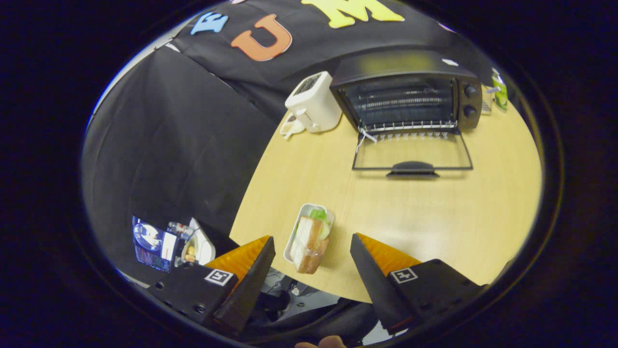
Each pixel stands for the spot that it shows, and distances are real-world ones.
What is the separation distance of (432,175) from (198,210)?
3.657 ft

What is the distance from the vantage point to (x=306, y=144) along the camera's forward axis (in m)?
0.534

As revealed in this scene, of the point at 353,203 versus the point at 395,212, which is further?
the point at 353,203

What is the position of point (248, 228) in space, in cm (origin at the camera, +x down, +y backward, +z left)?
(20.0, -45.8, 21.5)

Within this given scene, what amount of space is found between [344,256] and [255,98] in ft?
3.035

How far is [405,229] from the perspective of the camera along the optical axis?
0.238m

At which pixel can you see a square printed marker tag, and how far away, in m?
[219, 277], 0.056 m

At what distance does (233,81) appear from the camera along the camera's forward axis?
61.6 cm

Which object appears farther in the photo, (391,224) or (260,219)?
(260,219)

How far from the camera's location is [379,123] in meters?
0.353

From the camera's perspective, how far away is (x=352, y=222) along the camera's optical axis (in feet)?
0.996

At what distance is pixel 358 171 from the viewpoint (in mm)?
367

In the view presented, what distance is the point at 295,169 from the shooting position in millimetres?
491

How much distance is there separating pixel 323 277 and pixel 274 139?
0.649 metres

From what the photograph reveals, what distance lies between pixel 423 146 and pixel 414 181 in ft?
0.346

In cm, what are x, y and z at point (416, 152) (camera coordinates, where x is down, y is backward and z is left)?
(-6.4, -29.6, -23.8)

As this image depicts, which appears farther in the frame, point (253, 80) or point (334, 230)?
point (253, 80)

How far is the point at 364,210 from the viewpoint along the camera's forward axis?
1.002ft
